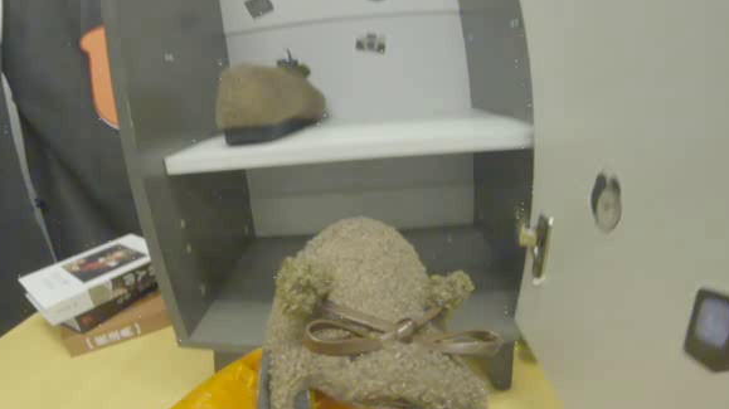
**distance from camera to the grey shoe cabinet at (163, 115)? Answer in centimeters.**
35cm

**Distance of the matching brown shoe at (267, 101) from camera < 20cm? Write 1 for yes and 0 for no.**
0

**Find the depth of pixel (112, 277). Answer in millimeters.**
513mm

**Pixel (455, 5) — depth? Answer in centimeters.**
52cm

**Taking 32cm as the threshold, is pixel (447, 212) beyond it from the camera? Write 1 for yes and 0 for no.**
1

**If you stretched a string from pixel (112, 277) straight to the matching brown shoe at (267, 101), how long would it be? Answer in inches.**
16in

